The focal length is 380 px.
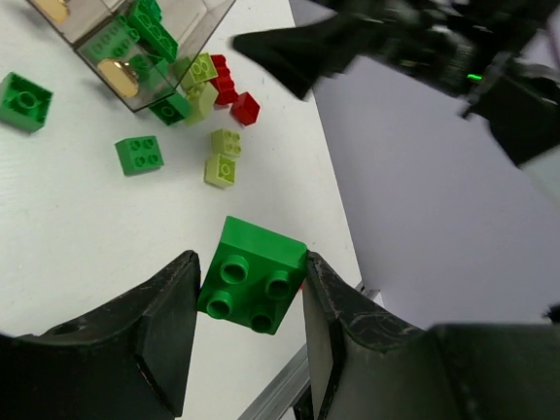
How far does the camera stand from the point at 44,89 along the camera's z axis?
296 mm

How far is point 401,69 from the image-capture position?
32.3 cm

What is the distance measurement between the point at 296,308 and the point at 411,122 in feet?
1.352

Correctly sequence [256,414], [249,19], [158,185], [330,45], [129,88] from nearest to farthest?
1. [330,45]
2. [129,88]
3. [158,185]
4. [256,414]
5. [249,19]

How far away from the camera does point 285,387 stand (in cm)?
52.4

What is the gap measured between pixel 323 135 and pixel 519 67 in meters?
0.459

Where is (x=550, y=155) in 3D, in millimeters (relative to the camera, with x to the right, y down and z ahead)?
(214, -43, 308)

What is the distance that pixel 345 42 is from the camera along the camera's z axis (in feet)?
0.905

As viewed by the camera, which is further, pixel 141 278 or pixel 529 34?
pixel 141 278

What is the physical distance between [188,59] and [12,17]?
15.7 cm

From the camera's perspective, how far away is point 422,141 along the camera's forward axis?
28.58 inches

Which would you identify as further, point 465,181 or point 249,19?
point 465,181

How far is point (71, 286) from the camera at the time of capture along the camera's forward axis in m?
0.311

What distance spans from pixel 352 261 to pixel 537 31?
541 mm

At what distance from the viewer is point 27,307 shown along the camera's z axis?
0.281m

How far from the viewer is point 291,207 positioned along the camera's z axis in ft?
2.008

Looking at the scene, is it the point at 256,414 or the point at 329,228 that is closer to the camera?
the point at 256,414

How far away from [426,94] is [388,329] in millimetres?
712

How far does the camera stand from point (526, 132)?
0.302 m

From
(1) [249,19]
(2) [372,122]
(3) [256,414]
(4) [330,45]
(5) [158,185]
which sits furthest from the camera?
(2) [372,122]

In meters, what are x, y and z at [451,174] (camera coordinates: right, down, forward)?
(0.316, -0.065, 0.716)

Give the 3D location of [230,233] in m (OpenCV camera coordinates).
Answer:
(-0.017, 0.008, 0.131)

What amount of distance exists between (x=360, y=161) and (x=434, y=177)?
0.478ft
